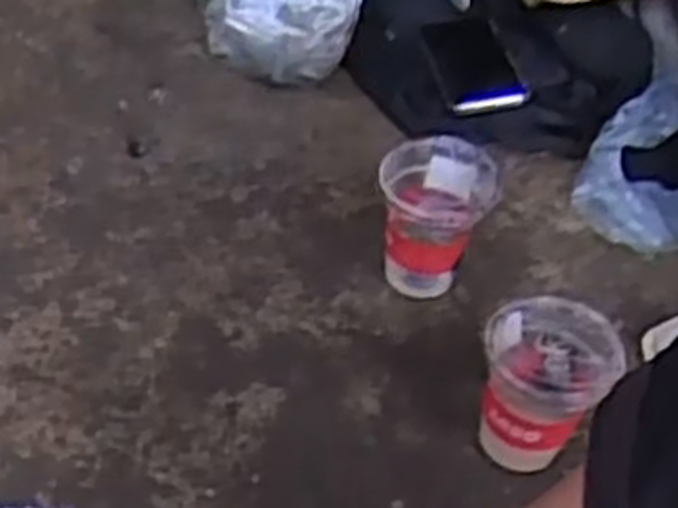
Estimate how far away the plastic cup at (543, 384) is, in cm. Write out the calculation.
Endpoints: (543, 294), (543, 470)
True size: about 12.8 cm
Size in pixels = 470 - 294 = 176 px
Focal length: about 1230 px
Distance from the camera = focal length * true size / size in pixels = 1230 * 12.8 / 176 = 89.5 cm
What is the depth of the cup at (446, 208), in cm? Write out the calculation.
Endpoints: (434, 136), (434, 299)
True size: about 13.5 cm
Size in pixels = 299 - 136 = 163 px
Distance from the camera = focal length * true size / size in pixels = 1230 * 13.5 / 163 = 101.9 cm
